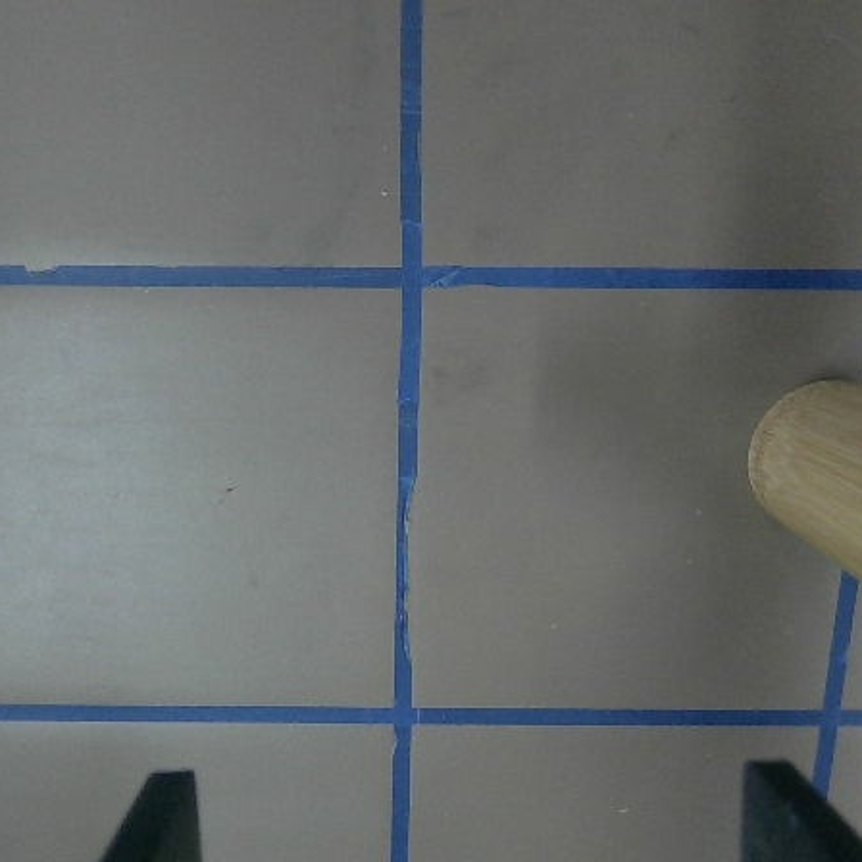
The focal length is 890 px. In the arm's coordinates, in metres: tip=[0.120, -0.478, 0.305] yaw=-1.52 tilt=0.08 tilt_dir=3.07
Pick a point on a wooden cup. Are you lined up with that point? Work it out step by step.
Wooden cup: pixel (841, 447)
Going straight down, the gripper lands at: (429, 471)
Gap right in the image ~ 0.173 m
Gap up in the image ~ 0.022 m
Image right, in the arm's axes = (cos(yaw), sin(yaw)) = (cos(-1.52), sin(-1.52)) = (0.051, -0.999)
Image up, in the arm's axes = (-sin(yaw), cos(yaw)) = (0.999, 0.051)
Move = gap right * image right + gap up * image up = 0.173 * (0.051, -0.999) + 0.022 * (0.999, 0.051) = (0.031, -0.172) m
Goal = tip + move = (0.120, -0.478) + (0.031, -0.172) = (0.151, -0.650) m
Distance to move = sqrt(0.031**2 + (-0.172)**2) = 0.175 m
Lined up (within 0.02 m)? 0.175 >= 0.02, so no
